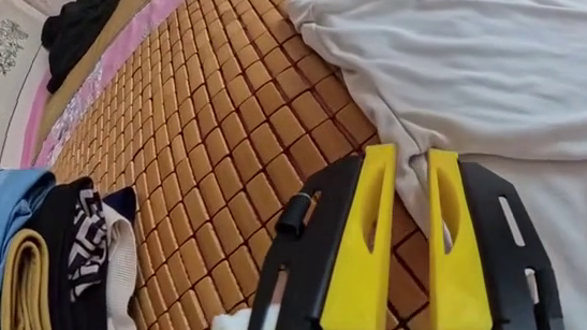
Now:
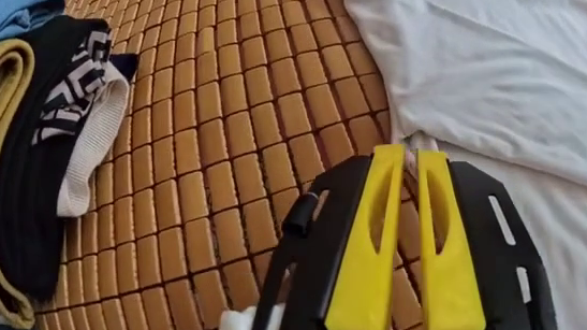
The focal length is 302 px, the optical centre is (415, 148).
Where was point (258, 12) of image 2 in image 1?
[210, 103]
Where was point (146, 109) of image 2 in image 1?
[153, 231]
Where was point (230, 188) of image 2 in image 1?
[233, 285]
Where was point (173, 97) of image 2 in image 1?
[169, 214]
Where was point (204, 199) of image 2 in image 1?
[218, 299]
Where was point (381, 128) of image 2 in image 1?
hidden
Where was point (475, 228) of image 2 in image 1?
on the gripper
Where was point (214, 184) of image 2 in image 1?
[220, 285]
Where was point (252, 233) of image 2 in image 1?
hidden
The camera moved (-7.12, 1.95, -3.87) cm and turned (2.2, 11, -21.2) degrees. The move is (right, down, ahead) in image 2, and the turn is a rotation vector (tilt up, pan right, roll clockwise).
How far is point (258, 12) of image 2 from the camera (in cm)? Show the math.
Match in image 1: (210, 103)
Lens distortion: too large to triangulate
Depth ≈ 28.4 cm
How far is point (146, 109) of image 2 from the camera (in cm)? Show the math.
Match in image 1: (153, 231)
Lens distortion: too large to triangulate
Depth ≈ 21.6 cm
